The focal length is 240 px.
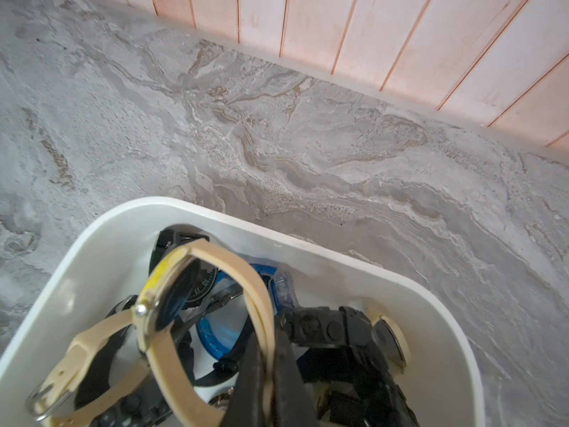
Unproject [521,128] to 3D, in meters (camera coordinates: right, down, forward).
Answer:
(0.280, -0.094, 0.300)

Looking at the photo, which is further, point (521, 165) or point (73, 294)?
point (521, 165)

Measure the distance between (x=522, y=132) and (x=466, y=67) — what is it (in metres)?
0.108

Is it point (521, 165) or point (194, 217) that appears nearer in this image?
point (194, 217)

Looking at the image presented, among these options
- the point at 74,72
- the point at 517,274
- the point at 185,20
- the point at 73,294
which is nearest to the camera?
the point at 73,294

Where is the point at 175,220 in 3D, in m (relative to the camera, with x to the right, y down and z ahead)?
(-0.079, 0.004, 0.166)

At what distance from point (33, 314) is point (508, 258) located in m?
0.363

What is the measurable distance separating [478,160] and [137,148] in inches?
14.46

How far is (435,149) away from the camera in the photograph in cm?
27.4

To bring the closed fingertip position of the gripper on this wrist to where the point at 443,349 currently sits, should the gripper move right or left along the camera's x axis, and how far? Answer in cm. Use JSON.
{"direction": "right", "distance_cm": 10.2}

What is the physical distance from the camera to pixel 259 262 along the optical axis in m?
0.183

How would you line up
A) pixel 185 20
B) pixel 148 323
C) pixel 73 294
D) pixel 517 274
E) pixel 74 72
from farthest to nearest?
1. pixel 185 20
2. pixel 74 72
3. pixel 517 274
4. pixel 73 294
5. pixel 148 323

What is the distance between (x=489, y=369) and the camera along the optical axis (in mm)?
201

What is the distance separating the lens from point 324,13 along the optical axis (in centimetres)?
27.6

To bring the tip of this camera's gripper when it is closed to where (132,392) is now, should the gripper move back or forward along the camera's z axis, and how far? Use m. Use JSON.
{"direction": "forward", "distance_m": 0.033}

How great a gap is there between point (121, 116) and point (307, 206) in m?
0.223

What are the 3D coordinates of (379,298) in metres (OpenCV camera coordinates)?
(0.067, 0.056, 0.175)

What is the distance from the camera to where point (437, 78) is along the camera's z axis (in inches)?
11.37

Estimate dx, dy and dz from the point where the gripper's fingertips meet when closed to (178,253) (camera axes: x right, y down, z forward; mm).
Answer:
(-35, -36, -8)

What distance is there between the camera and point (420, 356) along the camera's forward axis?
0.553ft

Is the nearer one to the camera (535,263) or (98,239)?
(98,239)

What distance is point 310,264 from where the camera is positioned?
0.169m

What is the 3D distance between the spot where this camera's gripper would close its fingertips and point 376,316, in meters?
0.107

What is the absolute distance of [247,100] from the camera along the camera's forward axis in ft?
0.904

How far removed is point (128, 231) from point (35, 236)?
0.125m

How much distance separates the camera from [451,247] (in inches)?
9.23

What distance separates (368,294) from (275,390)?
12.4cm
